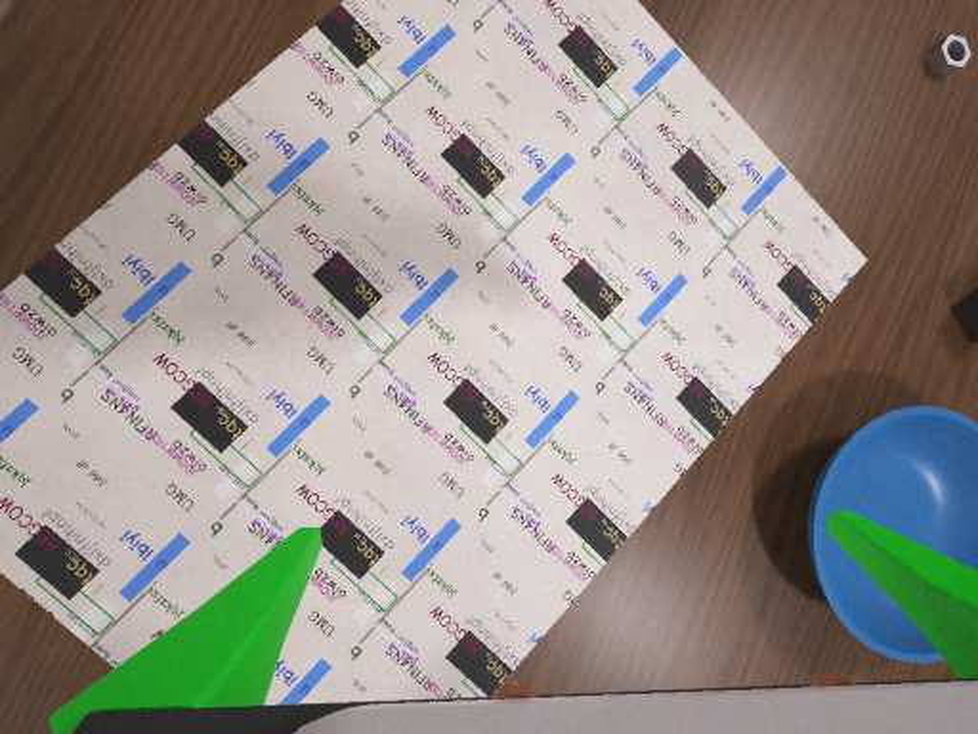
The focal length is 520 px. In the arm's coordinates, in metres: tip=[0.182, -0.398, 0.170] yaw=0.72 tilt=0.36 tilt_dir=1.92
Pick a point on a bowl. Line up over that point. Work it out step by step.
Bowl: at (904, 496)
Spot straight below the gripper: (503, 467)
Offset right in the image: about 0.163 m
Offset up in the image: about -0.018 m
Image right, in the arm's axes = (cos(yaw), sin(yaw)) = (cos(0.72), sin(0.72)) = (0.752, 0.659)
Image up, in the arm's axes = (-sin(yaw), cos(yaw)) = (-0.659, 0.752)
Move = offset right * image right + offset up * image up = 0.163 * (0.752, 0.659) + (-0.018) * (-0.659, 0.752) = (0.134, 0.094) m
Target = tip + move = (0.182, -0.398) + (0.134, 0.094) = (0.316, -0.304) m
Length of the move = sqrt(0.134^2 + 0.094^2) = 0.164 m
Already lined up (within 0.02 m)? 0.164 >= 0.02, so no
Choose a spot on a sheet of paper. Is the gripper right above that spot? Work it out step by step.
Sheet of paper: at (402, 339)
Spot straight below the gripper: (503, 467)
Offset right in the image: about -0.036 m
Offset up in the image: about 0.047 m
Image right, in the arm's axes = (cos(yaw), sin(yaw)) = (cos(0.72), sin(0.72)) = (0.752, 0.659)
Image up, in the arm's axes = (-sin(yaw), cos(yaw)) = (-0.659, 0.752)
Move = offset right * image right + offset up * image up = -0.036 * (0.752, 0.659) + 0.047 * (-0.659, 0.752) = (-0.058, 0.012) m
Target = tip + move = (0.182, -0.398) + (-0.058, 0.012) = (0.124, -0.386) m
Length of the move = sqrt((-0.058)^2 + 0.012^2) = 0.059 m
Lined up (within 0.02 m)? 0.059 >= 0.02, so no
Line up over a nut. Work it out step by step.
Nut: at (948, 56)
Spot straight below the gripper: (503, 467)
Offset right in the image: about 0.191 m
Offset up in the image: about 0.163 m
Image right, in the arm's axes = (cos(yaw), sin(yaw)) = (cos(0.72), sin(0.72)) = (0.752, 0.659)
Image up, in the arm's axes = (-sin(yaw), cos(yaw)) = (-0.659, 0.752)
Move = offset right * image right + offset up * image up = 0.191 * (0.752, 0.659) + 0.163 * (-0.659, 0.752) = (0.036, 0.248) m
Target = tip + move = (0.182, -0.398) + (0.036, 0.248) = (0.218, -0.150) m
Length of the move = sqrt(0.036^2 + 0.248^2) = 0.251 m
Already lined up (within 0.02 m)? 0.251 >= 0.02, so no
